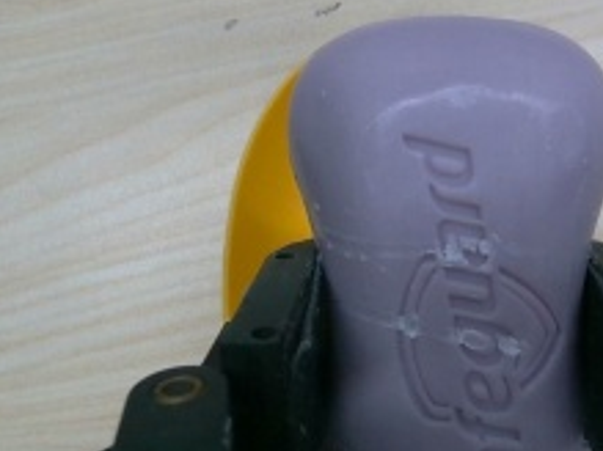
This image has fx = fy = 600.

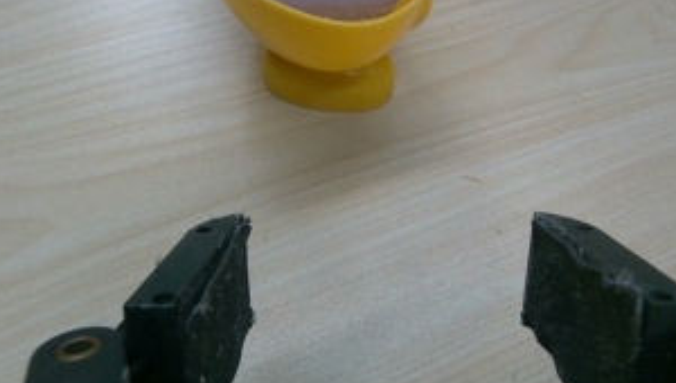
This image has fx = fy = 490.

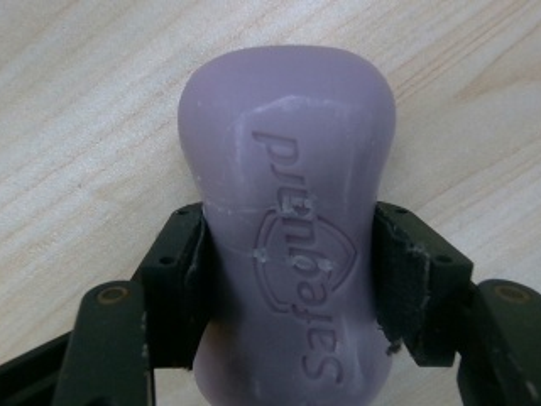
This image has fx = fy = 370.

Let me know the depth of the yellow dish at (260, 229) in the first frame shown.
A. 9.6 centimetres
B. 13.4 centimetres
B
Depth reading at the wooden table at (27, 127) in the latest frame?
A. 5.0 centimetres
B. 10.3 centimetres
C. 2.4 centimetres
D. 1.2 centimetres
B
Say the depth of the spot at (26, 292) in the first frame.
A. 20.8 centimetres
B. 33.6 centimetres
A
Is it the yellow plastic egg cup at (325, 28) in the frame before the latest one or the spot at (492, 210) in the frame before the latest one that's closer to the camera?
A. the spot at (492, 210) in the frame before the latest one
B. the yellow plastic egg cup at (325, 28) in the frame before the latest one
B
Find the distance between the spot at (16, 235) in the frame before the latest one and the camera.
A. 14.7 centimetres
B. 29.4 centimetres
A
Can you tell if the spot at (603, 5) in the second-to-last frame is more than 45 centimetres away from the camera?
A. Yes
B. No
B
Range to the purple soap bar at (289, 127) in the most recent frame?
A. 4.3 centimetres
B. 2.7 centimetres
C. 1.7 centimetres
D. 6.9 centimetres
D
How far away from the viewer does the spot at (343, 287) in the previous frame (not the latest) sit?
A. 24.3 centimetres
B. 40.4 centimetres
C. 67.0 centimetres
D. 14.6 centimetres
D
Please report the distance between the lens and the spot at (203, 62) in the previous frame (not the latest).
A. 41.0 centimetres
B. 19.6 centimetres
B
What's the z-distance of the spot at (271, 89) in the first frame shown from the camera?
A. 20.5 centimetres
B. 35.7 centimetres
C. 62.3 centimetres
A
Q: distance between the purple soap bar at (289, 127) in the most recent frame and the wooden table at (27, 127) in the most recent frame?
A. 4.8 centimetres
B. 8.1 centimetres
B
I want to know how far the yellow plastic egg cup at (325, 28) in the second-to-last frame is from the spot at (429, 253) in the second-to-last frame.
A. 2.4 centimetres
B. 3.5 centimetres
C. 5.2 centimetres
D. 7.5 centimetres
D
